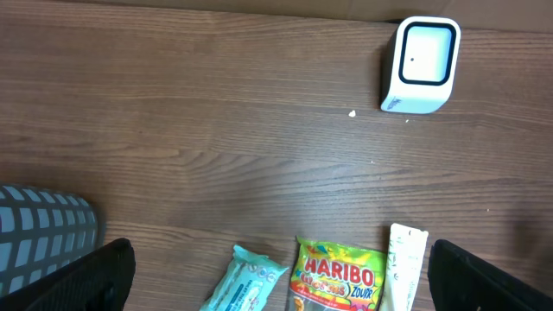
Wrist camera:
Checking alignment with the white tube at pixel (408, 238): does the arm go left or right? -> For the white tube at pixel (408, 238), it's right.
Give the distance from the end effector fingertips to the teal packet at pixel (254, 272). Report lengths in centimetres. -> roughly 32.6 cm
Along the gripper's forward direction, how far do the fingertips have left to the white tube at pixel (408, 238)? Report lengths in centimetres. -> Roughly 23.8 cm.
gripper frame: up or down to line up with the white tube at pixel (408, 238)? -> The gripper should go down.
